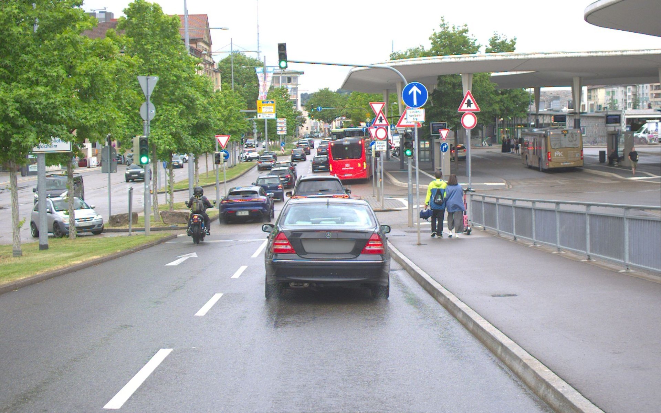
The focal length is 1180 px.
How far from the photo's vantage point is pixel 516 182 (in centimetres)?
7336

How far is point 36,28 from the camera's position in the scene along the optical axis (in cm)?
2630

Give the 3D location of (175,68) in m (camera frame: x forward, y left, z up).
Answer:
(43.92, 5.71, 4.95)

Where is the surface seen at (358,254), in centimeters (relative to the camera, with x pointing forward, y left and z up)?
(1466, -38, -64)

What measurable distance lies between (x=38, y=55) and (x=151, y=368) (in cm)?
1687

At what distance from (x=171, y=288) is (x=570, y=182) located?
5617 cm

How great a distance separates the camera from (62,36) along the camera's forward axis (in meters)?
25.7

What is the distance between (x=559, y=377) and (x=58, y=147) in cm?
2330

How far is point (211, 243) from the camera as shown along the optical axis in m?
32.2

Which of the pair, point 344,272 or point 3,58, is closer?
point 344,272

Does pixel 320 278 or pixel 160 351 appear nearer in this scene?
pixel 160 351

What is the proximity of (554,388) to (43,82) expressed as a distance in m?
18.9

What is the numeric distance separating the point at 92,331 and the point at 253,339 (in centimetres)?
173

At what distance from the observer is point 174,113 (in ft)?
145

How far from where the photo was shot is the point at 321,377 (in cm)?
962

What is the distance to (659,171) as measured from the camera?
76219mm

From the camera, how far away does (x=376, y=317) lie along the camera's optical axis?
45.8 ft

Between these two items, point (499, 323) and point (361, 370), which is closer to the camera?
point (361, 370)

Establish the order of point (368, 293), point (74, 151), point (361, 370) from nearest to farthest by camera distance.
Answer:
point (361, 370)
point (368, 293)
point (74, 151)

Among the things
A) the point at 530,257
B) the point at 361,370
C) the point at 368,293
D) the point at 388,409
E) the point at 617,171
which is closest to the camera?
the point at 388,409

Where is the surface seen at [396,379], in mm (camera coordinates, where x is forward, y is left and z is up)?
(9427, -544, -1405)

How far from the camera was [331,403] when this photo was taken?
8.38 metres

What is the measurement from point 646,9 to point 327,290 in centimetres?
2692
